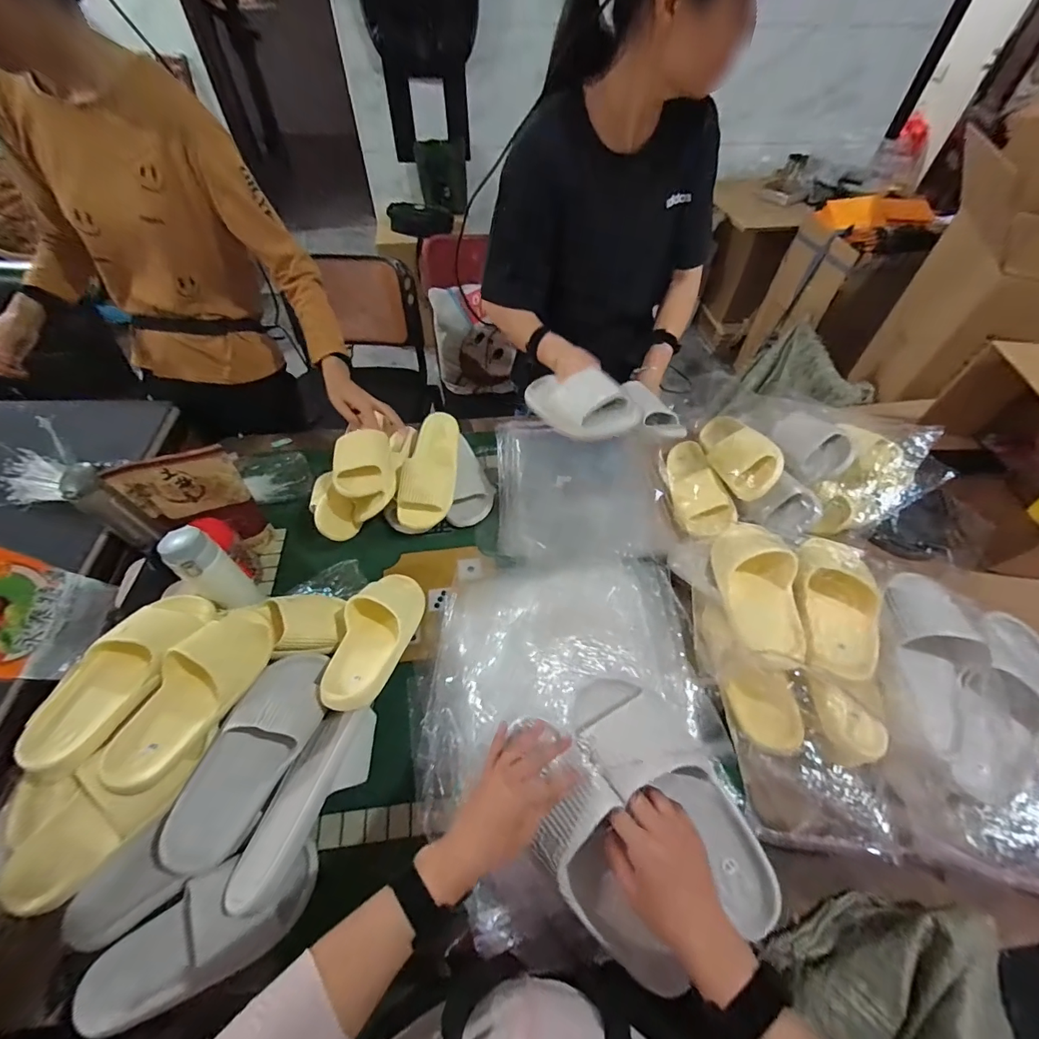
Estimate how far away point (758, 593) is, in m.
0.616
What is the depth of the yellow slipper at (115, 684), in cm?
60.8
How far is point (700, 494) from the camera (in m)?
0.887
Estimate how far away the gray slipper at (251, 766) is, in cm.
58.9
